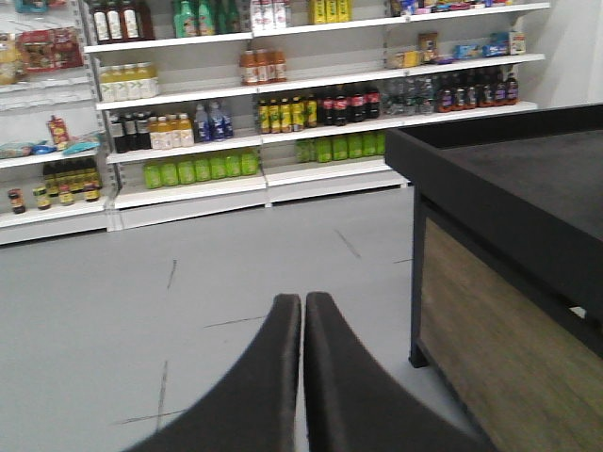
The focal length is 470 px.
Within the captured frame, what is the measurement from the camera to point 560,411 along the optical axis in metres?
0.800

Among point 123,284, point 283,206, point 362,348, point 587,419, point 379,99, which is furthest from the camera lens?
point 379,99

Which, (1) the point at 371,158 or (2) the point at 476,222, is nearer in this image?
(2) the point at 476,222

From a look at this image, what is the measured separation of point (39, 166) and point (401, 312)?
2328 millimetres

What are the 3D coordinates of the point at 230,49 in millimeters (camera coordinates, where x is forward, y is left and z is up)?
(2838, 407, 983)

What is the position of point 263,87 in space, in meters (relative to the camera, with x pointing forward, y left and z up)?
(2.698, 0.198, 0.719)

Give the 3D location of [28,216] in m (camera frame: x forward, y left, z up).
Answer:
(2.624, 1.491, -0.025)

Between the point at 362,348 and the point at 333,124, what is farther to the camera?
the point at 333,124

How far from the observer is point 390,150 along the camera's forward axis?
118.9 cm

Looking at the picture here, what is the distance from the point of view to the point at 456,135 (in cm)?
126.2

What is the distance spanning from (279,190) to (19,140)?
5.193 feet

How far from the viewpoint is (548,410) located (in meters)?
0.827

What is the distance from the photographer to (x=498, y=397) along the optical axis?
0.987 m

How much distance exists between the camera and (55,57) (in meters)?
2.669

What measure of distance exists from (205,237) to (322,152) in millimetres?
987

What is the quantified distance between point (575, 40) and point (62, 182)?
311.1 centimetres

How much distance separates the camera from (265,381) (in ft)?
0.253

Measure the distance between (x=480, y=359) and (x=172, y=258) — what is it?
64.22 inches

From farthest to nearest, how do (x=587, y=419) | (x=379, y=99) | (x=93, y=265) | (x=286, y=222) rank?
(x=379, y=99) > (x=286, y=222) > (x=93, y=265) > (x=587, y=419)

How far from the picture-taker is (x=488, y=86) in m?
2.890

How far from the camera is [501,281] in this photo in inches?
36.04

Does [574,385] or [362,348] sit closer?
[362,348]

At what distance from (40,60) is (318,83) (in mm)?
1574
